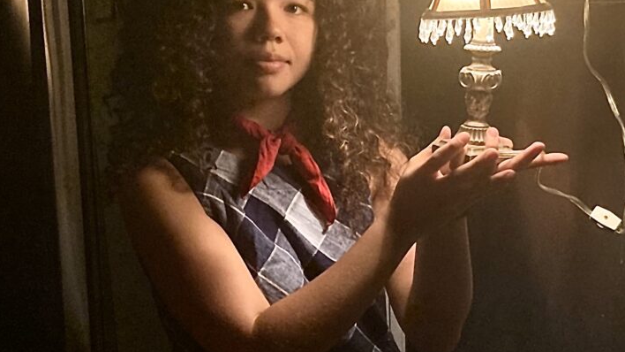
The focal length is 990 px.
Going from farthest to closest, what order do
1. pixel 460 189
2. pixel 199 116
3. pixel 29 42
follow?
pixel 29 42, pixel 199 116, pixel 460 189

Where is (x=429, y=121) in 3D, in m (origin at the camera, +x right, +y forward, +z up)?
(0.17, 1.45, 0.08)

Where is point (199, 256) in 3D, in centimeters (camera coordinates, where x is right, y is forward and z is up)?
(-12, 105, -9)

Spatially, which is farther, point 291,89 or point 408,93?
point 408,93

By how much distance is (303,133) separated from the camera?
3.91 ft

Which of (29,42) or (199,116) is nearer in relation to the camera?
(199,116)

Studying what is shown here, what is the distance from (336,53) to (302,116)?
0.09 meters

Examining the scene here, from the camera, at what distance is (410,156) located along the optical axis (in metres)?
1.31

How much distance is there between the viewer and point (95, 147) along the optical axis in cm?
142

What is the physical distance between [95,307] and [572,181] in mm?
711

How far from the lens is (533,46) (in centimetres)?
134

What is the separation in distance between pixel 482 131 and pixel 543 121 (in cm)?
36

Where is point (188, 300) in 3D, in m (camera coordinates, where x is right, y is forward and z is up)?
(-0.13, 1.06, -0.13)

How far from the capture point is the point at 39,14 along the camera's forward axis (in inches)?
53.2

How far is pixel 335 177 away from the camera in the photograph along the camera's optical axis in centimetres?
118

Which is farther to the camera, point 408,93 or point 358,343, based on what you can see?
point 408,93

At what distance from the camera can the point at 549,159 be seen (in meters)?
0.99

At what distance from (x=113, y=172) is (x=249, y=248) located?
0.60 feet

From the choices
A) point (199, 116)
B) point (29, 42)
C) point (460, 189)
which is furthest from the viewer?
point (29, 42)

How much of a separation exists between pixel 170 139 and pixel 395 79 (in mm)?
443

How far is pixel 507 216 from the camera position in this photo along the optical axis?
1.42 metres

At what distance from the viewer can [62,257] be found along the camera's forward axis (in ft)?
4.72

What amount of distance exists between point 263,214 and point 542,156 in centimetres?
33
